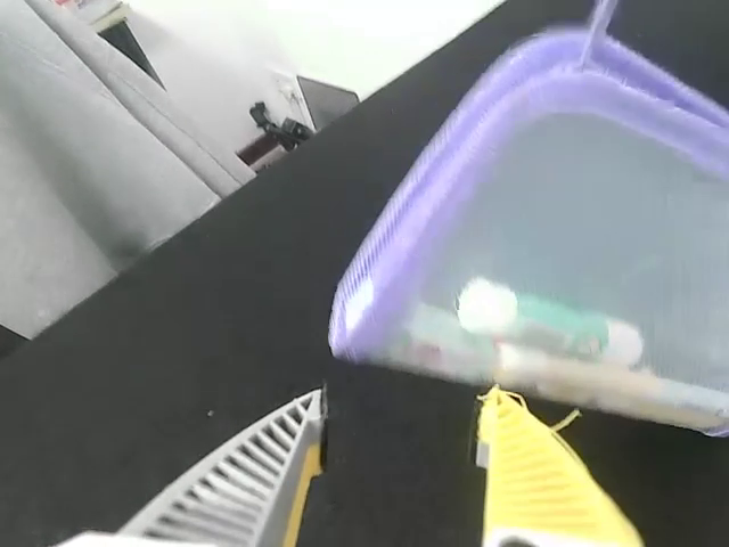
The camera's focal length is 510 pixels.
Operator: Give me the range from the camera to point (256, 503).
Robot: 86 mm.
